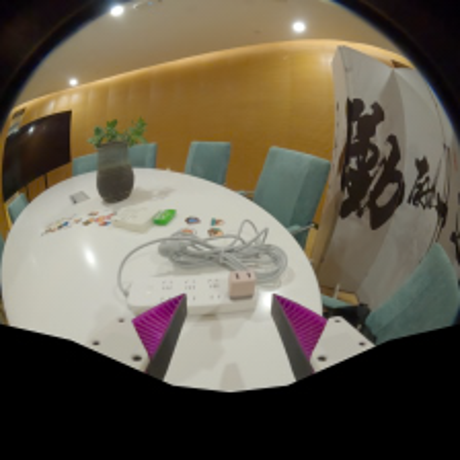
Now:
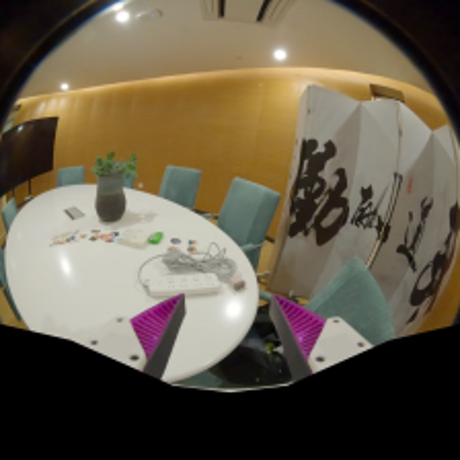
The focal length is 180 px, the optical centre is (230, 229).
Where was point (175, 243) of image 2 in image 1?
[192, 223]
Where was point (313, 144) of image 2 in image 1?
[359, 105]
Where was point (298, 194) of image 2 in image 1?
[350, 163]
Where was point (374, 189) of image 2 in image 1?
[429, 162]
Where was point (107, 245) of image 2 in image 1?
[101, 229]
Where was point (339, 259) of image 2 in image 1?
[395, 247]
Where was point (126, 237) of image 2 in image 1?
[123, 217]
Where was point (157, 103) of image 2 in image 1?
[177, 85]
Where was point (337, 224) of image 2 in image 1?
[393, 204]
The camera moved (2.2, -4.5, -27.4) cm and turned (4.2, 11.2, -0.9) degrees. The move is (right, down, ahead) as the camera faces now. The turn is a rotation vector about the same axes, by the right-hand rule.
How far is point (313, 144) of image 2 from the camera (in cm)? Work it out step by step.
In image 1: (359, 105)
Lens distortion: too large to triangulate
Estimated depth ≈ 102.9 cm
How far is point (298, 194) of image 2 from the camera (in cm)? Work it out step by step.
In image 1: (350, 163)
Lens distortion: too large to triangulate
Estimated depth ≈ 119.9 cm
